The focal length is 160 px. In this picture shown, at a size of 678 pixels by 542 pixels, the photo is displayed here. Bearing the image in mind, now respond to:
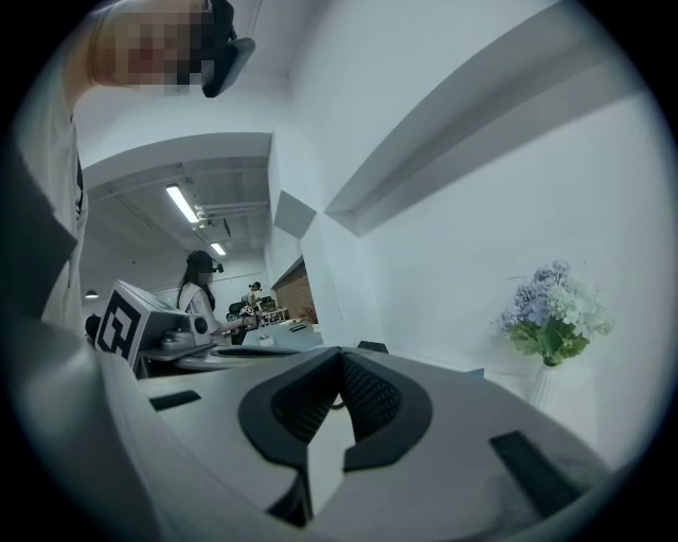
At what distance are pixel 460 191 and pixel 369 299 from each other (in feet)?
1.827

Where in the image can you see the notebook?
(475, 373)

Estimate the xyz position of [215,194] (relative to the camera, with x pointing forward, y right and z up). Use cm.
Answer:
(218.3, -215.3, 130.7)

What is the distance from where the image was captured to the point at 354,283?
2.350ft

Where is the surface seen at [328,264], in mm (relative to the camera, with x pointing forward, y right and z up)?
(687, -51, 26)

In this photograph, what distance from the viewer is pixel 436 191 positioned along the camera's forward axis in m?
0.400

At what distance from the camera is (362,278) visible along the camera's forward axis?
737 millimetres

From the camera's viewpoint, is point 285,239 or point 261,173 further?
point 261,173

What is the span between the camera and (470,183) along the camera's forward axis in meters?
0.313

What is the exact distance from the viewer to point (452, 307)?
0.428m

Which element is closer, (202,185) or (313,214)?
(313,214)

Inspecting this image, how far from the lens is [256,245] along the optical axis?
4.426 m

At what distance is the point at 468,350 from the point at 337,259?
1.955ft

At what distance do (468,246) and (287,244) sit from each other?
5.502 feet

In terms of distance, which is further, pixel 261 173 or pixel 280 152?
pixel 261 173

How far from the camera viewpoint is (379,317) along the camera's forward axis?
74.5cm

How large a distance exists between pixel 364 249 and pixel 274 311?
3.311m

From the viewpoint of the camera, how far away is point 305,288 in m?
1.935
